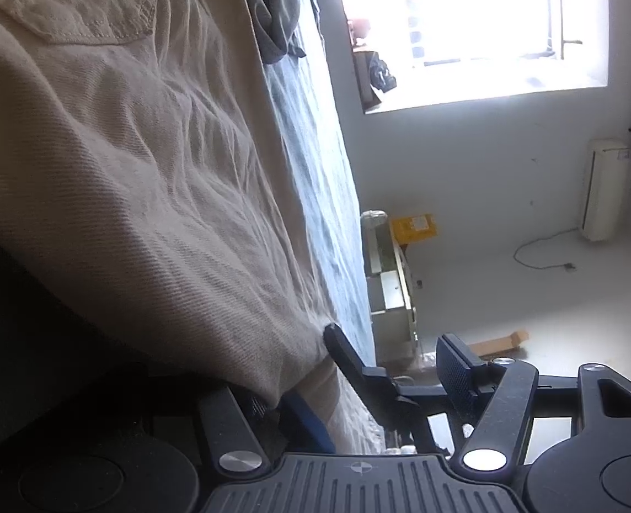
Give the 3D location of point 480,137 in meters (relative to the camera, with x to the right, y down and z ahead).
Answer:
(0.960, -0.705, 2.230)

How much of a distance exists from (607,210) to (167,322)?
3.054 meters

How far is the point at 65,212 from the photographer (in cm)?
6.7

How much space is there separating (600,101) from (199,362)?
2.831 metres

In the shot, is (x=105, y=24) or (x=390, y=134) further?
(x=390, y=134)

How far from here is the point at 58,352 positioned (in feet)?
0.304

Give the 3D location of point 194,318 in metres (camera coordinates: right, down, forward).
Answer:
(-0.027, 0.014, 0.089)

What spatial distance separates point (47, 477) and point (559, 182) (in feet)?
9.553

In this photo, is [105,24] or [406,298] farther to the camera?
[406,298]

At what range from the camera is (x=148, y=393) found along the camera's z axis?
0.282 ft

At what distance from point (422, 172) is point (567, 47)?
1426 millimetres

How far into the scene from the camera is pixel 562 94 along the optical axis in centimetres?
202.5

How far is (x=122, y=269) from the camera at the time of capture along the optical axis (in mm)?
77

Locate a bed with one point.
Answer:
(322, 191)

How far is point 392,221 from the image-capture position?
2491 mm

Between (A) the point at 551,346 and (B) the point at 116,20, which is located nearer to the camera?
(B) the point at 116,20

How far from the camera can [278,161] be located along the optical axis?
29.8 cm

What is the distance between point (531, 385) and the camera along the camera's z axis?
3.14 inches
